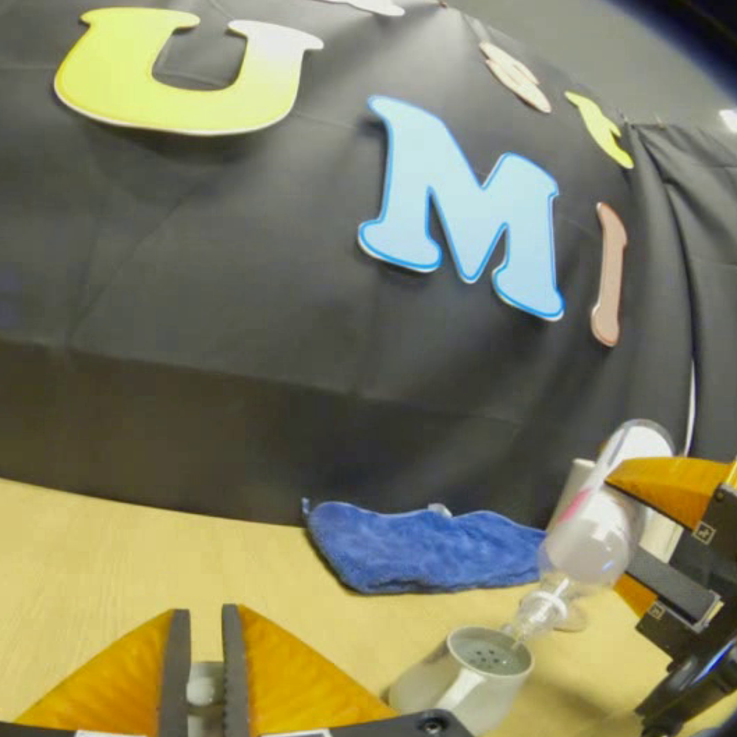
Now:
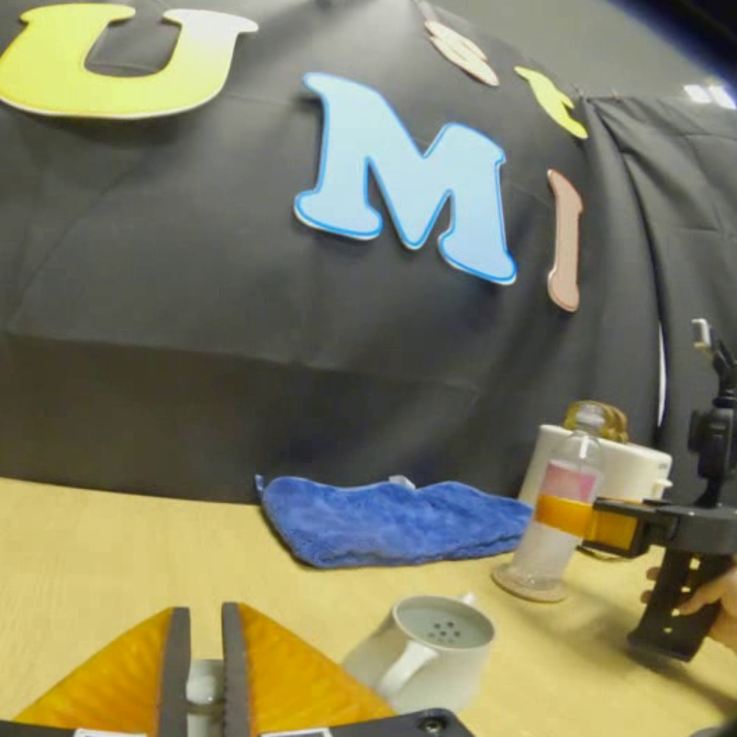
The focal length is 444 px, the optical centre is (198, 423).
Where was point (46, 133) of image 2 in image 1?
[113, 142]
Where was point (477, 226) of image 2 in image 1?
[529, 261]
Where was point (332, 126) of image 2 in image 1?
[395, 153]
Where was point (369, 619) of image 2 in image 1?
[416, 645]
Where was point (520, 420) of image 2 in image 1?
[556, 453]
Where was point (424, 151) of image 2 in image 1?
[482, 182]
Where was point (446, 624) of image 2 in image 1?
[487, 652]
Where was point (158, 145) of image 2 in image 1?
[225, 163]
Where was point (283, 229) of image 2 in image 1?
[346, 257]
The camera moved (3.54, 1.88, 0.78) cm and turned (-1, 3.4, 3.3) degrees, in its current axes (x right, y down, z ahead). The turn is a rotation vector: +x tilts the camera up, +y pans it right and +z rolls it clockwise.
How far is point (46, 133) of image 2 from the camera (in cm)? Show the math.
In image 1: (113, 142)
Lens distortion: too large to triangulate
Depth ≈ 40.1 cm
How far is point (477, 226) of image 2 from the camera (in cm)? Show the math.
In image 1: (529, 261)
Lens distortion: too large to triangulate
Depth ≈ 51.3 cm
